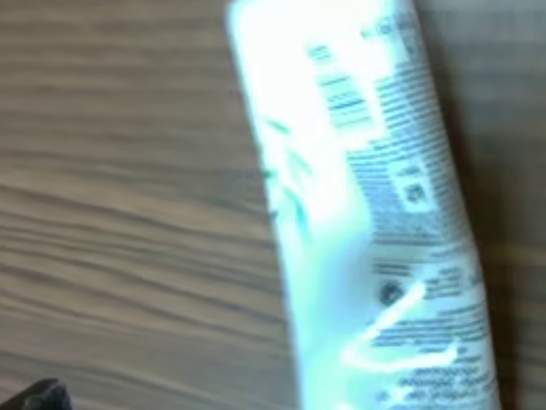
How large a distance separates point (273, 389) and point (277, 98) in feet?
0.376

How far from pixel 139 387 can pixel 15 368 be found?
0.171ft

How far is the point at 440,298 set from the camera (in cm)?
17.2

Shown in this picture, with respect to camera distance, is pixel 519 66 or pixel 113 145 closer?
pixel 519 66

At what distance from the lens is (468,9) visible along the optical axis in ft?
0.642

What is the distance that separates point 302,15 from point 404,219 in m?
0.056

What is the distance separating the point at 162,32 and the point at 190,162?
0.143 feet

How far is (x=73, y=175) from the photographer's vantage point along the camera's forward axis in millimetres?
251

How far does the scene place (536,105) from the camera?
195 mm

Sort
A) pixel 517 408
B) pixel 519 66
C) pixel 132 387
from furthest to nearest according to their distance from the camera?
pixel 132 387
pixel 517 408
pixel 519 66

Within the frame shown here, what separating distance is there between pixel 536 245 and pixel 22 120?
181 mm

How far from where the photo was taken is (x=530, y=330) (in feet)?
0.688

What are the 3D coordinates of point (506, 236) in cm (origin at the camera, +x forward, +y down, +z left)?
(20.6, 1.0, -7.2)

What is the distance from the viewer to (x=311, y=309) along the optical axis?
0.183 metres

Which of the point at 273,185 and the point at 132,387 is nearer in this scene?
the point at 273,185

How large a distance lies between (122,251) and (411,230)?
119mm

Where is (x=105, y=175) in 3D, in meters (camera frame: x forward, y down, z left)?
(0.247, -0.011, 0.058)

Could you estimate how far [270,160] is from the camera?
0.182 metres

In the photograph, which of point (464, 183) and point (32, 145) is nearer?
point (464, 183)

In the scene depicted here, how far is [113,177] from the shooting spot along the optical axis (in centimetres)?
24.6

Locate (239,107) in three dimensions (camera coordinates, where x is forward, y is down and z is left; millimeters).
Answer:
(225, -32, 10)

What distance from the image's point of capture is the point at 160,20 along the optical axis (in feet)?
0.746

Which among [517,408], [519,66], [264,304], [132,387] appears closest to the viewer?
[519,66]
